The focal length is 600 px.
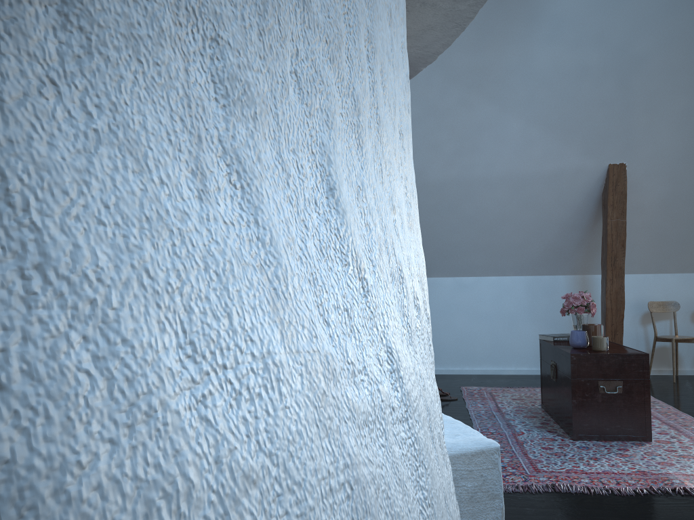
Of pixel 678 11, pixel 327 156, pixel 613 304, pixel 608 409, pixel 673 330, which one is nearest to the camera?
pixel 327 156

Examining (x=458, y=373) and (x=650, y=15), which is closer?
(x=650, y=15)

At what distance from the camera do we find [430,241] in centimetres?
567

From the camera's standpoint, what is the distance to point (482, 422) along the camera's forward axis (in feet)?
12.6

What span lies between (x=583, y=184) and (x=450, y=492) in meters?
5.18

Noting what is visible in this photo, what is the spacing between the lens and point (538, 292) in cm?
581

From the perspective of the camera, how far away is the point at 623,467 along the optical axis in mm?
2887

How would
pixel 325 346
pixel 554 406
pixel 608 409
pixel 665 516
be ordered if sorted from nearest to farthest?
pixel 325 346, pixel 665 516, pixel 608 409, pixel 554 406

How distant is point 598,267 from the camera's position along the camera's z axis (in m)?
5.69

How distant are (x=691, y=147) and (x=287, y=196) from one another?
5.47 meters

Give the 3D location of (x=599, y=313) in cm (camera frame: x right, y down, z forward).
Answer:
(241, 51, 573)

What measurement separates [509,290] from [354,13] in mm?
5701

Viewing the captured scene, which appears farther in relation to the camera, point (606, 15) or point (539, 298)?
point (539, 298)

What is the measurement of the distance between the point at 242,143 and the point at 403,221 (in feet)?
0.84

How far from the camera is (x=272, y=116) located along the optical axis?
255mm

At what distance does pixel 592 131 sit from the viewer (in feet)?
15.9

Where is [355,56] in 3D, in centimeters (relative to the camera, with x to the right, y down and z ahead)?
(1, -13, 37)

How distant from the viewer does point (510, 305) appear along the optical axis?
19.1 feet

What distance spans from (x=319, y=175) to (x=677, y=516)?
8.47 feet

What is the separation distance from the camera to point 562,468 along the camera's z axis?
2.88 meters

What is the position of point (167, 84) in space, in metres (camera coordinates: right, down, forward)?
(-0.06, -0.06, 0.19)

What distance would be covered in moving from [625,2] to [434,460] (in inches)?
186

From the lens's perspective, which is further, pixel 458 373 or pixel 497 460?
pixel 458 373
